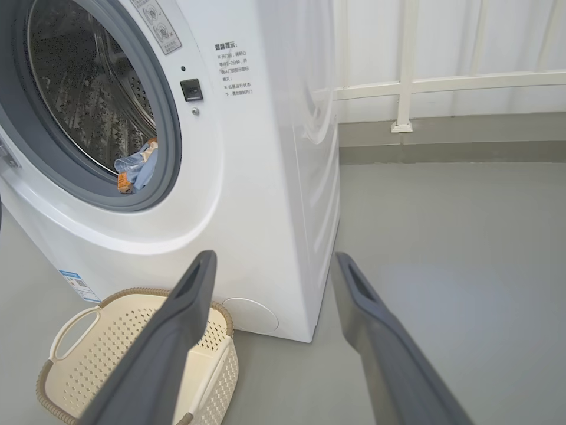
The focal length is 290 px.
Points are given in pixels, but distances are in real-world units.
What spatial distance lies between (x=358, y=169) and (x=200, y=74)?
0.774m

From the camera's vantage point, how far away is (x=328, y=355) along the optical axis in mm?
488

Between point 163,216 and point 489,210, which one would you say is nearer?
point 163,216

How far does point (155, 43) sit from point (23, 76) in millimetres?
285

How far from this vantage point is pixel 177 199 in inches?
15.46

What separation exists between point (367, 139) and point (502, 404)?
751 mm

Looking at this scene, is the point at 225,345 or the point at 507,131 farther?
the point at 507,131

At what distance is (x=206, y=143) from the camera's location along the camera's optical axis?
0.325 meters

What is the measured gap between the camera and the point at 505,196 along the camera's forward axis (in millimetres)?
751

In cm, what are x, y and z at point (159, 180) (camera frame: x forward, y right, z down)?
(37.5, -16.7, -4.3)

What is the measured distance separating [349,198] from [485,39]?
58.5 centimetres

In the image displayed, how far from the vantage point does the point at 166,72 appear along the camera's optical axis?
0.942ft

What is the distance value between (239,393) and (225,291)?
0.542ft

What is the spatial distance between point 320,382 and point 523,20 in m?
1.025

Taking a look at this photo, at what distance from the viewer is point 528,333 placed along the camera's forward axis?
468 millimetres

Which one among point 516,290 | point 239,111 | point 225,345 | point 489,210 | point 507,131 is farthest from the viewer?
point 507,131

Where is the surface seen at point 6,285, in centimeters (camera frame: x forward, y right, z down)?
(78.9, -84.3, 22.3)

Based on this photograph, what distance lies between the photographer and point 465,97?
942mm

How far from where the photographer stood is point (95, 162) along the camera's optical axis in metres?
0.486

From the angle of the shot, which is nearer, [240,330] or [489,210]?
[240,330]

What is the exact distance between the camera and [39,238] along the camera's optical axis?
1.736 ft

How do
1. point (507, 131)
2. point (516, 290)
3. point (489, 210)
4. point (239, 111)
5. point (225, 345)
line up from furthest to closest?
point (507, 131)
point (489, 210)
point (516, 290)
point (225, 345)
point (239, 111)

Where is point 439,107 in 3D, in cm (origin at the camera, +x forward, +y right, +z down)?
(97.5, 52.0, -34.9)
